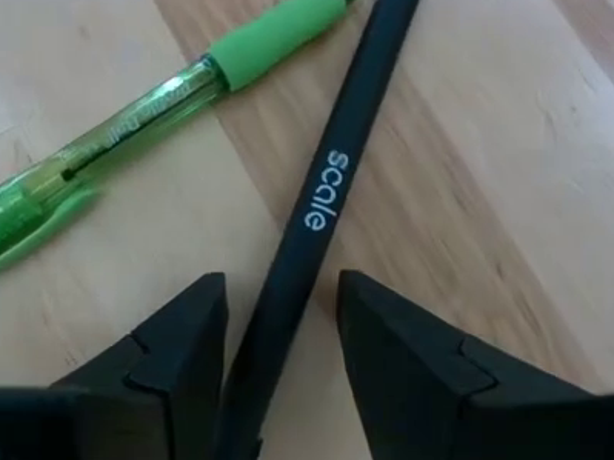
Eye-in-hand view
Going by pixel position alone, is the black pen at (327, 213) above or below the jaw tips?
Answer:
above
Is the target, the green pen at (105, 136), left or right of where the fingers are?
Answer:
left
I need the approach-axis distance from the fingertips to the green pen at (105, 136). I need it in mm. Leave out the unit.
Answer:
9
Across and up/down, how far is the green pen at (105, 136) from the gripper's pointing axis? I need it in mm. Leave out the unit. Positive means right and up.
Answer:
(-39, 34)
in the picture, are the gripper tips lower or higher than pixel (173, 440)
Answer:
higher
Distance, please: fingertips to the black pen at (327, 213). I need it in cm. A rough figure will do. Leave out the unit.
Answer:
2
